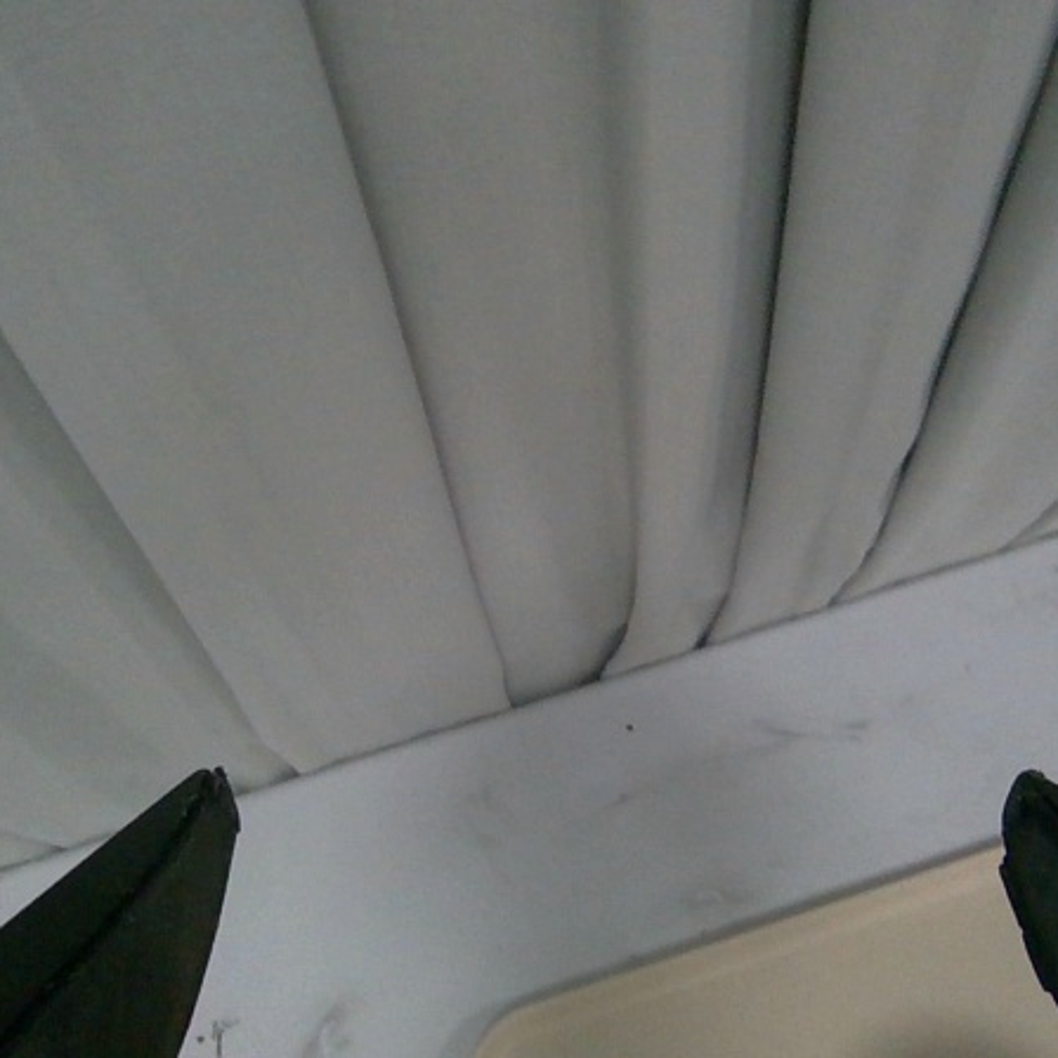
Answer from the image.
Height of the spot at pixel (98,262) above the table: 296 millimetres
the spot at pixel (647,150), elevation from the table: 288 millimetres
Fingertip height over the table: 305 millimetres
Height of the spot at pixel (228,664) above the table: 125 millimetres
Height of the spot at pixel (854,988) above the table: 0 millimetres
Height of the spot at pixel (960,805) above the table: 0 millimetres
